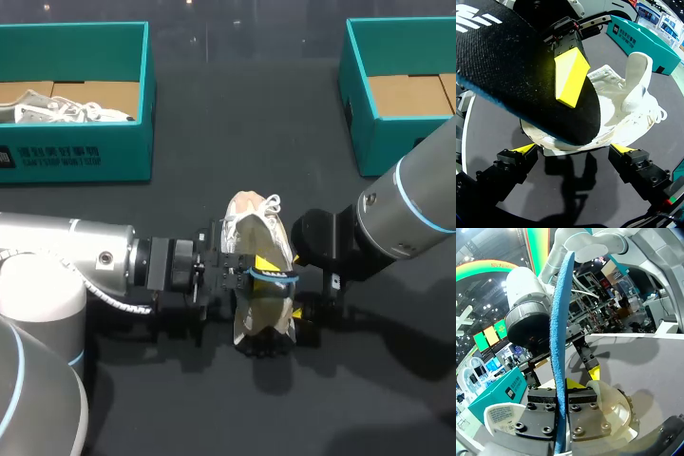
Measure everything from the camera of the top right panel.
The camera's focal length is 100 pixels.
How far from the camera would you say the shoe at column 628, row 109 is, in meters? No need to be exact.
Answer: Maybe 0.09 m.
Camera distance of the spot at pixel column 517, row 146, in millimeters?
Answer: The depth is 184 mm.
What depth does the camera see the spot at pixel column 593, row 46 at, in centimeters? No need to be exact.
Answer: It's about 35 cm away.
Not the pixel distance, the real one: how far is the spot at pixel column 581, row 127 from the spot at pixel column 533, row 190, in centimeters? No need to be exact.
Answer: ~18 cm
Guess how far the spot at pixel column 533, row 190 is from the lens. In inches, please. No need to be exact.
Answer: It's roughly 6 in from the lens.
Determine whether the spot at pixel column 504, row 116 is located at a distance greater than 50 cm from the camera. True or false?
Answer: False
